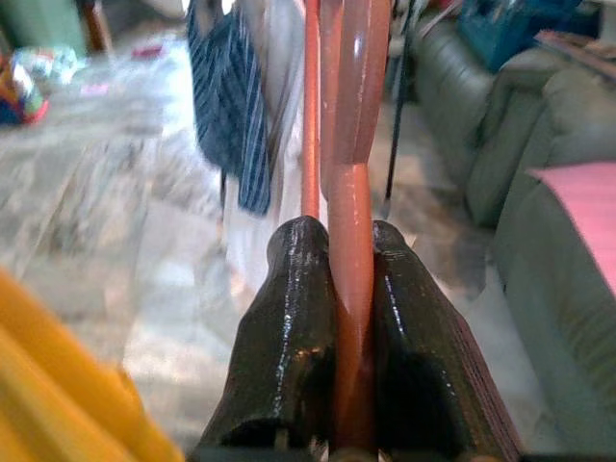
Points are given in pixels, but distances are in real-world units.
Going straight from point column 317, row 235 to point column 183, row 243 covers 1.194 m.
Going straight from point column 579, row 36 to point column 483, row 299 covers 0.732 m.
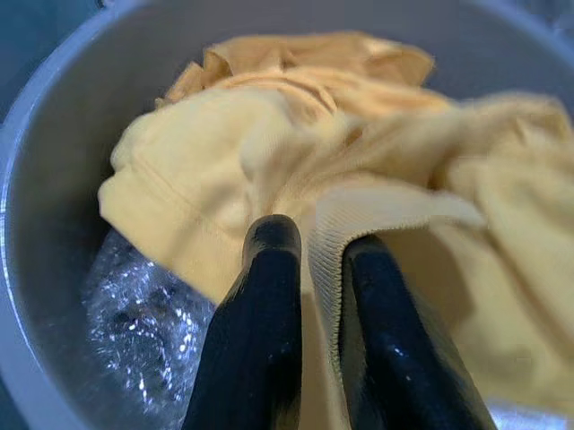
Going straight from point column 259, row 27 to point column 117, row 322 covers 0.219 m.
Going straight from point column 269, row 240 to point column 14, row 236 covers 0.121 m.
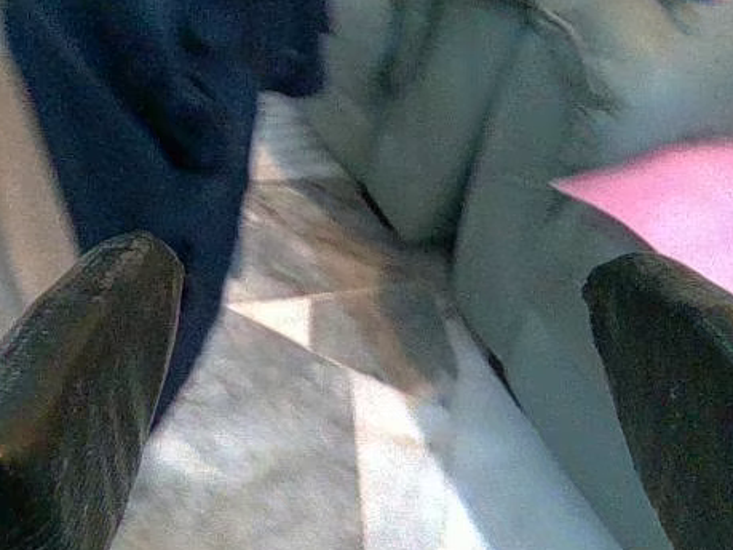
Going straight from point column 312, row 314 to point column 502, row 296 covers 0.304 m.
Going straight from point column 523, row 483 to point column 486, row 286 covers 0.269 m.
